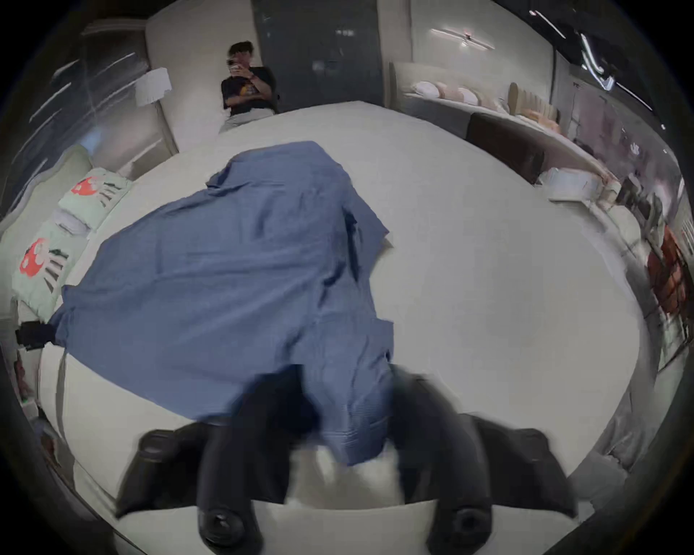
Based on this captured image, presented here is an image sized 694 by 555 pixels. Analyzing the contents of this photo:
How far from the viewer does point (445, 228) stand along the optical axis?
179 mm

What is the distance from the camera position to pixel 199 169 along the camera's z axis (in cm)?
40.4

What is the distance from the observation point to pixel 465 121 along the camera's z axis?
1.125 metres

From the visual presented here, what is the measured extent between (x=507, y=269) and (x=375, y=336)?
0.443 ft

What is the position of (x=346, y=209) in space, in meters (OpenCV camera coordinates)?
(-0.001, -0.069, 0.196)

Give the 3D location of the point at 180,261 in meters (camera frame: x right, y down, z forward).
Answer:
(-0.182, -0.018, 0.175)

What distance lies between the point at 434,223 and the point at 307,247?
12.2 centimetres

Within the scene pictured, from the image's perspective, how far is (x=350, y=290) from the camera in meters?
0.144

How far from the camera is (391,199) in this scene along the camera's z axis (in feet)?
0.693

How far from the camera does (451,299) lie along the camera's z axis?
135mm

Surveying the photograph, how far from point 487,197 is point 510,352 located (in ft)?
0.658

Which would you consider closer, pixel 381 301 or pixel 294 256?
pixel 381 301

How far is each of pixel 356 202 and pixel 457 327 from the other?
14.9 cm

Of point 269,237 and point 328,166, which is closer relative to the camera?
point 269,237

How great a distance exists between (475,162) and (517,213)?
160 millimetres

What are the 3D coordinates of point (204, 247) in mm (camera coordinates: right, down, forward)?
(-152, -33, 184)

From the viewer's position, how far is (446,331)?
0.122 meters

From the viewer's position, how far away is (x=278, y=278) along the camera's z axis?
15.3 centimetres

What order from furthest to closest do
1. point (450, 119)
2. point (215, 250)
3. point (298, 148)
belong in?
point (450, 119) → point (298, 148) → point (215, 250)

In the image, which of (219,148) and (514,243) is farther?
(219,148)

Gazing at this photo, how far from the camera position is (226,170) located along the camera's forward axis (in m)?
0.285

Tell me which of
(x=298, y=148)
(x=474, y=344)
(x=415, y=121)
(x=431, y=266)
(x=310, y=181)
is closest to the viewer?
(x=474, y=344)

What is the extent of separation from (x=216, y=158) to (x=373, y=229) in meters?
0.562
